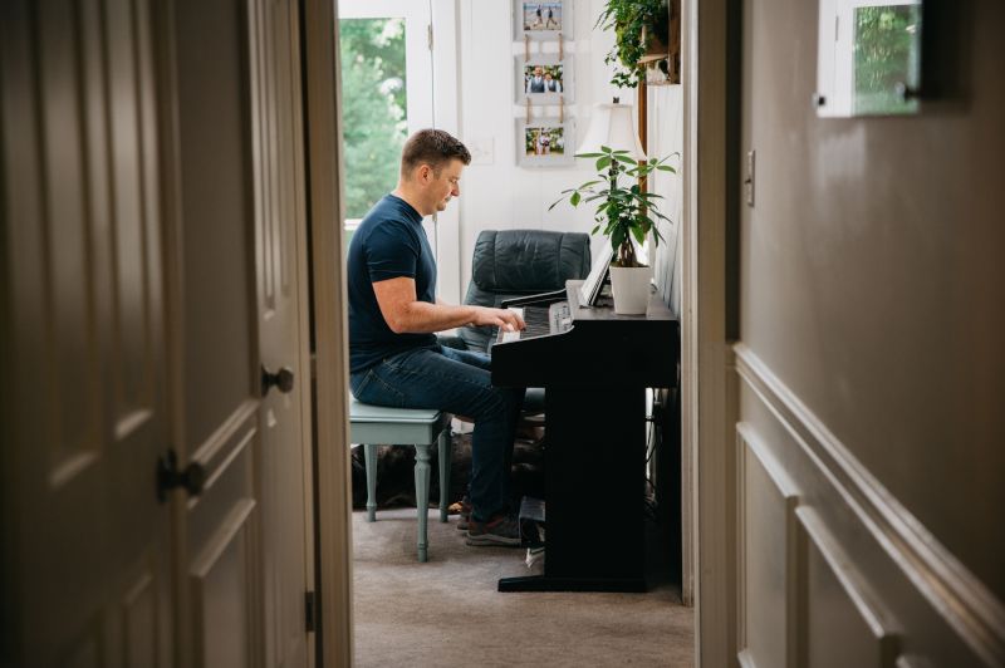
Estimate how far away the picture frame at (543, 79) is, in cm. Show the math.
Opposite edges: (515, 84), (571, 84)
True size ≈ 26.7 cm
Apparent size = 571 - 515 = 56 px
Focal length ≈ 1180 px
Distance from the camera = focal length * true size / apparent size = 1180 * 26.7 / 56 = 562.6 cm
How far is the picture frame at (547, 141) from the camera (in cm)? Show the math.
Opposite edges: (517, 143), (571, 143)
True size ≈ 25.8 cm
Apparent size = 571 - 517 = 54 px
Distance from the camera = focal length * true size / apparent size = 1180 * 25.8 / 54 = 563.8 cm
